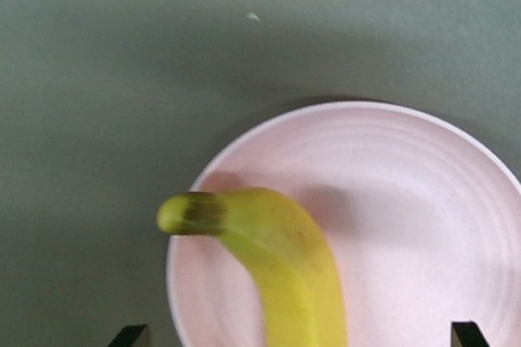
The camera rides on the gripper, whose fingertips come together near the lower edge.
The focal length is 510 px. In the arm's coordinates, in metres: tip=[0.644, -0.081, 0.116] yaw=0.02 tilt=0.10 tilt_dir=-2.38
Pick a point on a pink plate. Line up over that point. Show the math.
Pink plate: at (433, 230)
Spot straight below the gripper: (325, 238)
Offset right in the image: about 0.056 m
Offset up in the image: about -0.003 m
Image right, in the arm's axes = (cos(yaw), sin(yaw)) = (cos(0.02), sin(0.02)) = (1.000, 0.020)
Image up, in the arm's axes = (-sin(yaw), cos(yaw)) = (-0.020, 1.000)
Move = offset right * image right + offset up * image up = 0.056 * (1.000, 0.020) + (-0.003) * (-0.020, 1.000) = (0.056, -0.002) m
Target = tip + move = (0.644, -0.081) + (0.056, -0.002) = (0.700, -0.083) m
Distance to move = sqrt(0.056^2 + (-0.002)^2) = 0.056 m
Lined up already (within 0.02 m)? 0.056 >= 0.02, so no
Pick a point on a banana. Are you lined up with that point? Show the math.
Banana: at (267, 230)
Spot straight below the gripper: (325, 238)
Offset right in the image: about -0.023 m
Offset up in the image: about 0.013 m
Image right, in the arm's axes = (cos(yaw), sin(yaw)) = (cos(0.02), sin(0.02)) = (1.000, 0.020)
Image up, in the arm's axes = (-sin(yaw), cos(yaw)) = (-0.020, 1.000)
Move = offset right * image right + offset up * image up = -0.023 * (1.000, 0.020) + 0.013 * (-0.020, 1.000) = (-0.023, 0.013) m
Target = tip + move = (0.644, -0.081) + (-0.023, 0.013) = (0.621, -0.068) m
Distance to move = sqrt((-0.023)^2 + 0.013^2) = 0.026 m
Lined up (within 0.02 m)? 0.026 >= 0.02, so no
